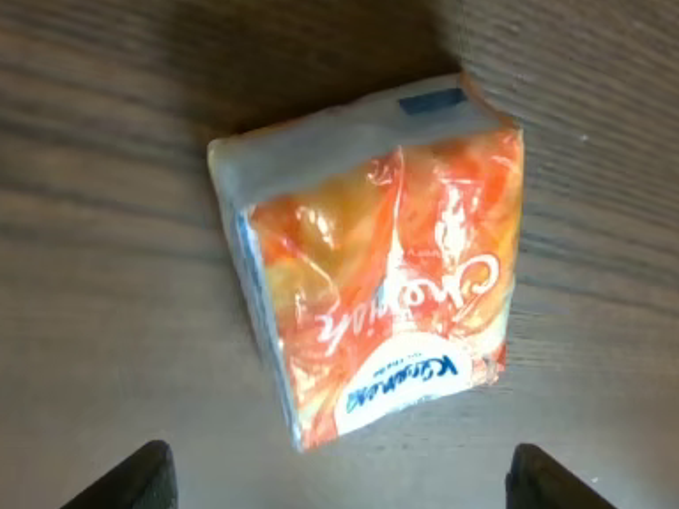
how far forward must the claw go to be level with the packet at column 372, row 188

Roughly 1.7 cm

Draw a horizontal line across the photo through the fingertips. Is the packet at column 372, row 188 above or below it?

Above

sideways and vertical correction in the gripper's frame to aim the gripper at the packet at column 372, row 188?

Right 0.6 cm / up 4.4 cm

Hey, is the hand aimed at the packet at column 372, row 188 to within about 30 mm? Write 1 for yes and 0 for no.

0

